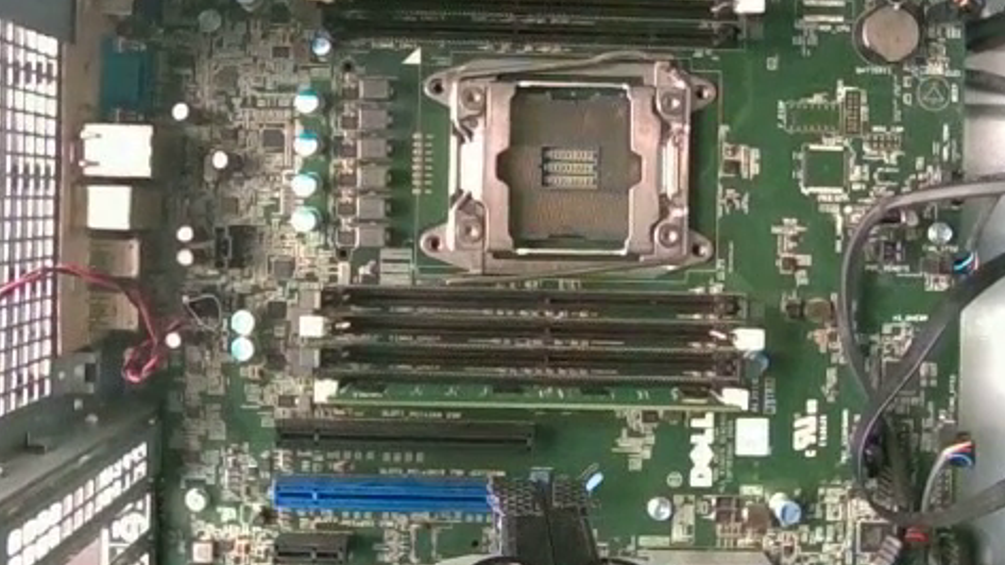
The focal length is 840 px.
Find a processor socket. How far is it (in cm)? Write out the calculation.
Pixel: (568, 156)
Edges: (451, 162), (687, 168)
Apparent size = √((687 - 451)² + (168 - 162)²) = 236 px
Actual size ≈ 8.4 cm
Depth = focal length × actual size / apparent size = 840 × 8.4 / 236 = 29.9 cm
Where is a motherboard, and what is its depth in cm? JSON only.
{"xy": [515, 183], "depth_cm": 29.9}
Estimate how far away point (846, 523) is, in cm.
30.3
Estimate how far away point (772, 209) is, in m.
0.303
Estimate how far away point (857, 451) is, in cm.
29.2
